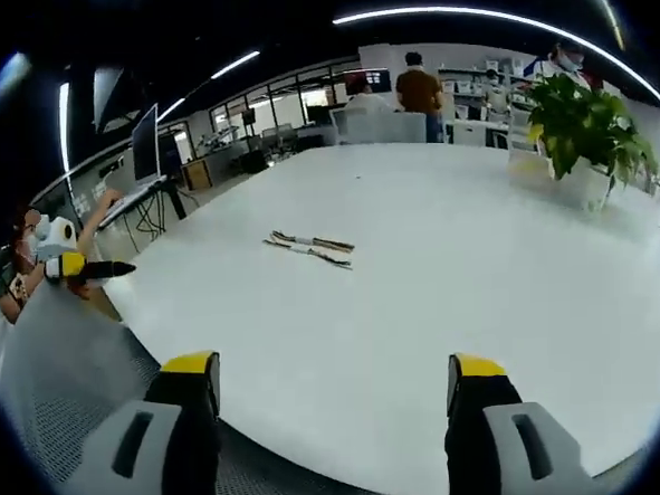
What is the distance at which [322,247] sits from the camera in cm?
35.2

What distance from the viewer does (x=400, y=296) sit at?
24.2cm

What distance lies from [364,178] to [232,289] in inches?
18.01

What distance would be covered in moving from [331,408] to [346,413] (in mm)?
14

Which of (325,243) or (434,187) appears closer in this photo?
(325,243)

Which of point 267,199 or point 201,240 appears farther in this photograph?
point 267,199

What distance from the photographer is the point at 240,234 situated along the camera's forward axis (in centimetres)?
44.9

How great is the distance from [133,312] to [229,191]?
1.958 ft

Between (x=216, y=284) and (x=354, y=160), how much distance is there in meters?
0.68

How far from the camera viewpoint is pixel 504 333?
0.17m

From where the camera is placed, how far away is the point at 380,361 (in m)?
0.18

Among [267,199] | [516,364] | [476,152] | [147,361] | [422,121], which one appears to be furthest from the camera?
[422,121]

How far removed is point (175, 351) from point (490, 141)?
10.974 feet

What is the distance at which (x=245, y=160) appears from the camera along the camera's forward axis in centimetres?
460.3

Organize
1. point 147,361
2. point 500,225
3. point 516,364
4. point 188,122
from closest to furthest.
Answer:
point 516,364, point 147,361, point 500,225, point 188,122

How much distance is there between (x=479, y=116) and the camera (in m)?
3.94

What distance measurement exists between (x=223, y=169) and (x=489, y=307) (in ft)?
17.17

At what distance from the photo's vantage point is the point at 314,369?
0.612ft

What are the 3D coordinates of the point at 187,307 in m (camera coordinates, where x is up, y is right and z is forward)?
(-0.084, -0.202, 0.281)

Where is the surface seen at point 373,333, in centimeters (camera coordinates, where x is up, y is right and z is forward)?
(-8.1, 4.1, 20.8)

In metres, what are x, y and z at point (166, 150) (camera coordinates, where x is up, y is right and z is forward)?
(2.387, -3.929, 4.338)

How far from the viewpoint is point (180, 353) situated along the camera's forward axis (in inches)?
8.39

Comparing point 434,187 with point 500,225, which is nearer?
point 500,225
